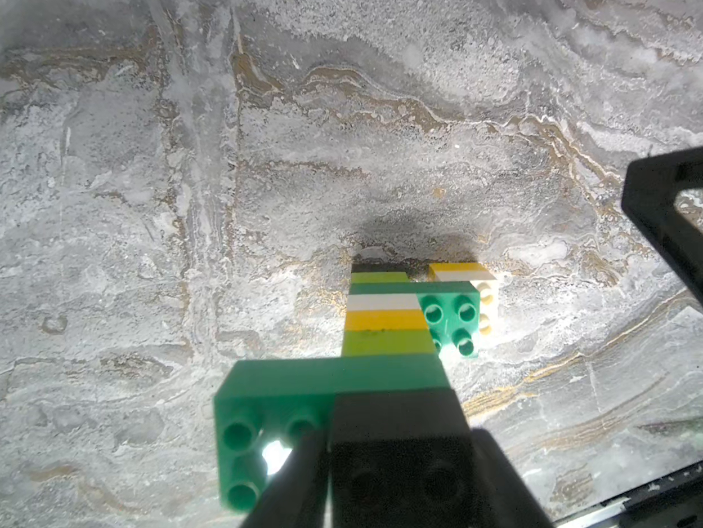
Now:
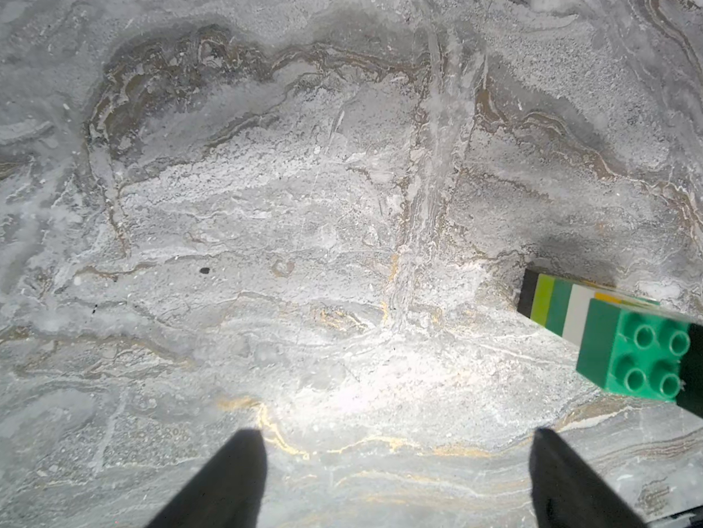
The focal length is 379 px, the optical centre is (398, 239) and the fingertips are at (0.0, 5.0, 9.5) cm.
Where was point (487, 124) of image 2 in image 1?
[257, 99]
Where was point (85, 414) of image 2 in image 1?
out of view
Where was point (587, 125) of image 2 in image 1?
[395, 66]
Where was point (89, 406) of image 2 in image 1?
out of view
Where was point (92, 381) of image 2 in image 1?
out of view
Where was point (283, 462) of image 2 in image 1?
[121, 522]
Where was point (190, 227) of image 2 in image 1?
out of view
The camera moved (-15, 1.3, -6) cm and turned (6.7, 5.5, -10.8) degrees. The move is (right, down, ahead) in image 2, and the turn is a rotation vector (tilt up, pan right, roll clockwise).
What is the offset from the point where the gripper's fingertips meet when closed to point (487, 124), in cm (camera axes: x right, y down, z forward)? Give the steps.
Same point in image 1: (257, 99)
Lens distortion: small
Without the rotation = (257, 99) rotated by (-6.7, -5.5, 10.8) degrees = (246, 116)
Disparity in x = 246 − 487 = -241 px
Pixels from centre = 246 − 398 = -152 px
Depth = (focal length × move right − pixels from centre × move ahead) ÷ disparity = (379 × (-15) − (-152) × (-6)) ÷ (-241) = (-5685 − 912) ÷ (-241) = -6597 ÷ (-241) = 27.4 cm
Right of the camera ≈ 6.4 cm
Down from the camera ≈ -7.7 cm
Offset = (right, down, depth) − fingertips = (6.4, -7.7, 27.4) − (0.0, 5.0, 9.5) = (6.4, -12.7, 17.9) cm
Between the fingers? no
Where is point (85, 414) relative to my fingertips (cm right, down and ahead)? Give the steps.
Same point in image 1: out of view, so can't triangulate
Depth by eye ≈ 24.2 cm
Right of the camera ≈ -20.0 cm
Down from the camera ≈ 10.5 cm
Offset = (right, down, depth) − fingertips = (-20.0, 10.5, 24.2) − (0.0, 5.0, 9.5) = (-20.0, 5.5, 14.7) cm
Between the fingers? no
